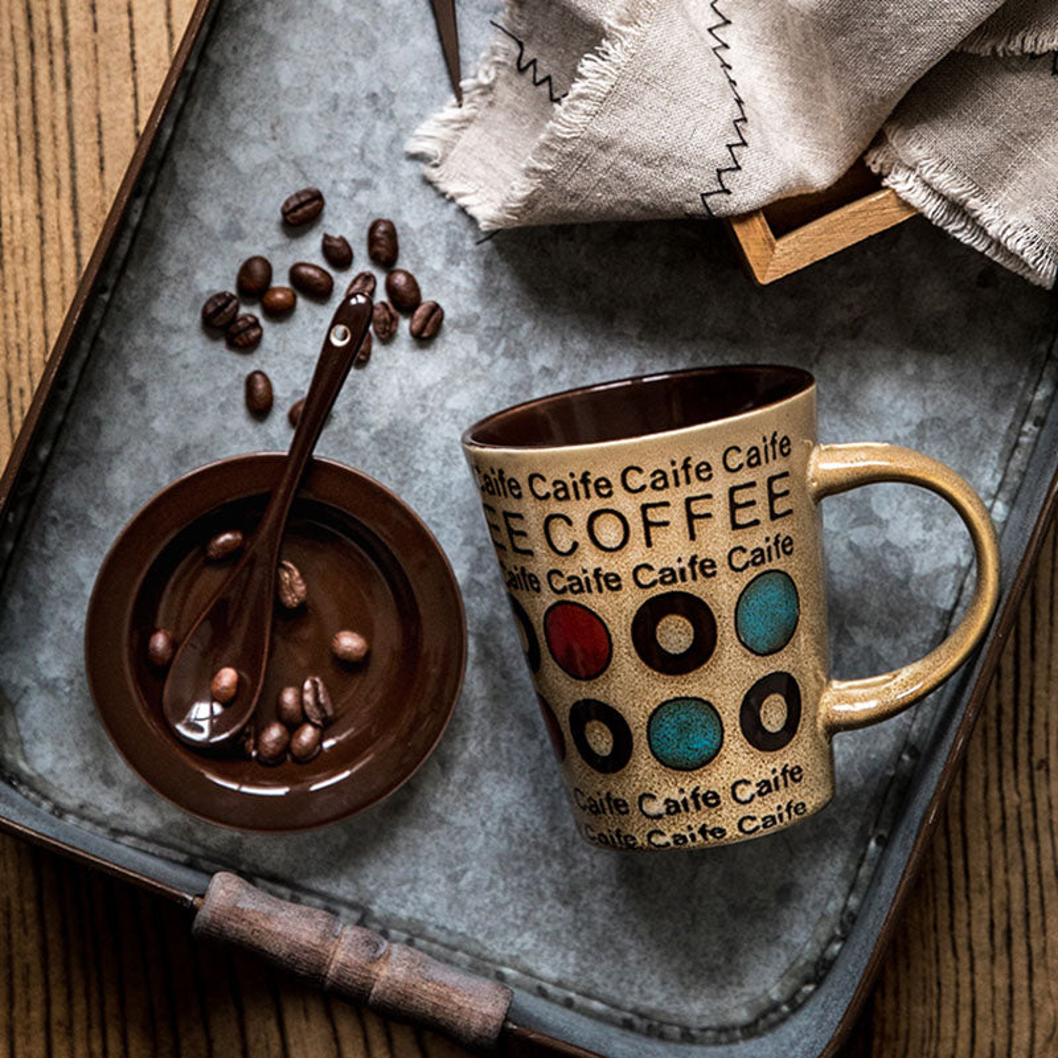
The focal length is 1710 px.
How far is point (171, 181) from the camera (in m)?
0.469
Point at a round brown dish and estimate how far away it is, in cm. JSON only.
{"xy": [344, 591], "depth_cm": 46.6}
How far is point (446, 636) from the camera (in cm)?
45.4
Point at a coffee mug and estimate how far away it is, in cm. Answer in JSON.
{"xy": [693, 597], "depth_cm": 40.0}
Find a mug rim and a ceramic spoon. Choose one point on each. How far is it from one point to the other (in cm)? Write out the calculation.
Mug rim: pixel (638, 382), depth ~ 44.4 cm
Ceramic spoon: pixel (257, 568), depth ~ 45.5 cm
Gap across the image ~ 11.1 cm
Depth gap = 45.5 - 44.4 = 1.1 cm
Total distance = sqrt(gap across the image**2 + depth gap**2) = sqrt(11.1**2 + 1.1**2) = 11.2 cm
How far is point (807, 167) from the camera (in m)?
0.447
